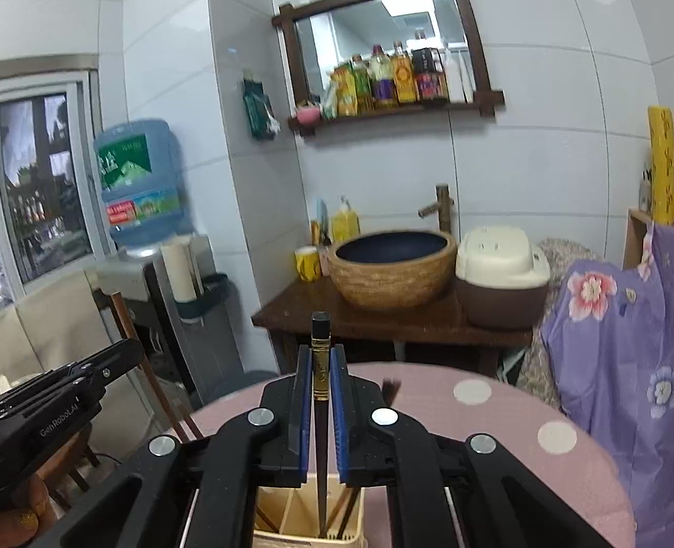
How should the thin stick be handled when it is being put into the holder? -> Keep it upright and lower it gently.
If I drew a straight line from the black chopstick at [321, 354] to the surface at [207, 65], how long would it be in centimetres? -> 97.6
What is the depth value of the point at [501, 271] in centimetres? -> 60.3
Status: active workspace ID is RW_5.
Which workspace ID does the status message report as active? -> The active workspace ID is RW_5.
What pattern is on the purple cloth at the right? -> It has a floral pattern with large flowers.
How far back from the lens is the round pink polka-dot table at [501, 417] in centimetres? -> 44.1
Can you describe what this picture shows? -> A black gripper holds a dark stick upright over a cream-colored holder on a table, with a basin, a water dispenser and a shelf of bottles in the tiled room behind.
